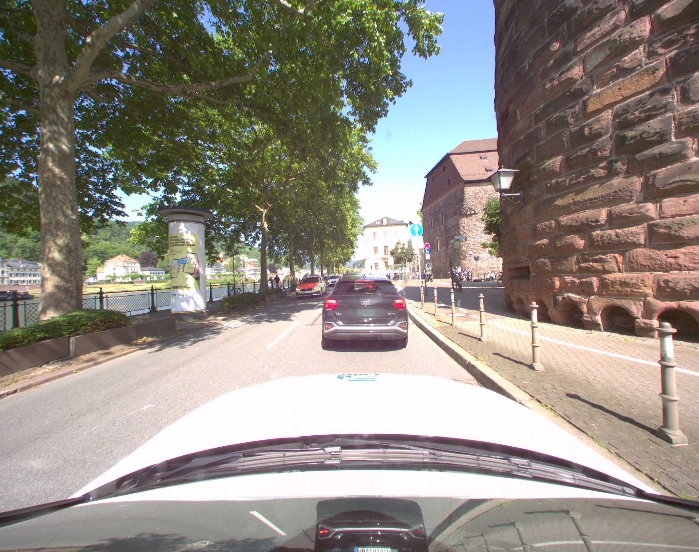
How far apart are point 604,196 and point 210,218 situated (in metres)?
12.5

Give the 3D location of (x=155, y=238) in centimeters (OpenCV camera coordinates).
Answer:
(-1438, -260, 1893)

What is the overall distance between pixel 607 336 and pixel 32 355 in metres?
10.4

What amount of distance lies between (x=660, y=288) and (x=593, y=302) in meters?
0.93

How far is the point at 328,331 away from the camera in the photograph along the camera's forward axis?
5.03 m

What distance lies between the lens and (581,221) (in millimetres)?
5196

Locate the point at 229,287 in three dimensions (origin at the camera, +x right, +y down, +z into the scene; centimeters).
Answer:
(-971, 104, 2037)

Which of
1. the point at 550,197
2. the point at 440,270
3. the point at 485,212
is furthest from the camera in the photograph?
the point at 440,270

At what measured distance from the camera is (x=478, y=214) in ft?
125

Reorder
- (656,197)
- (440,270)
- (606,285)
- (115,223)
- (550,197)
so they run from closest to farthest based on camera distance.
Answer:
(656,197) < (606,285) < (550,197) < (115,223) < (440,270)

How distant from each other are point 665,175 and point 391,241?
6471 centimetres

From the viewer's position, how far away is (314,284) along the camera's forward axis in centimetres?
1894

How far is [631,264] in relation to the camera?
462 centimetres

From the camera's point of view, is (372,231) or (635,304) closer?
(635,304)

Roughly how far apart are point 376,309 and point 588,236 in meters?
4.38

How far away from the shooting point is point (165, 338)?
7288mm

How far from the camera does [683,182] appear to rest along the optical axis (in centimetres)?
410

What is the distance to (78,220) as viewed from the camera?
20.5 feet

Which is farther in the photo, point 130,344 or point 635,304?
point 130,344

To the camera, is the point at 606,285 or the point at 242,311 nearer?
the point at 606,285

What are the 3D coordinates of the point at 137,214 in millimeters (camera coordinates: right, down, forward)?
(-15382, -4178, 18508)

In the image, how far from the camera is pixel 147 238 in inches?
706

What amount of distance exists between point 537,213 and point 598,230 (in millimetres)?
1330
